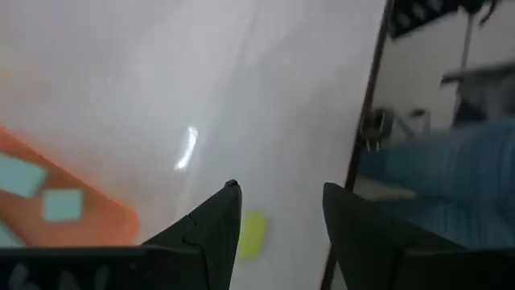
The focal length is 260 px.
Query: Suppose the yellow-green block at (254, 221) and the light teal block at (22, 176) traded spots. Would the yellow-green block at (254, 221) then be nearer the camera than the light teal block at (22, 176)?
Result: yes
Query: If x runs from the photo's left edge rightward, is the yellow-green block at (254, 221)'s x minus the light teal block at (22, 176)'s x negative?
Result: no
Query: Consider two statements: the yellow-green block at (254, 221) is to the right of the light teal block at (22, 176), and the yellow-green block at (254, 221) is to the left of the light teal block at (22, 176). Which statement fails, the second claim or the first claim?
Result: the second claim
Query: Is a rightward sweep from the image centre the one that risks meeting the translucent orange bin at (106, 226)?
Result: no
Query: If someone wrongly assumed the yellow-green block at (254, 221) and the light teal block at (22, 176) were equally far from the camera, would they overestimate or underestimate how big the yellow-green block at (254, 221) is compared with the light teal block at (22, 176)?
Result: underestimate
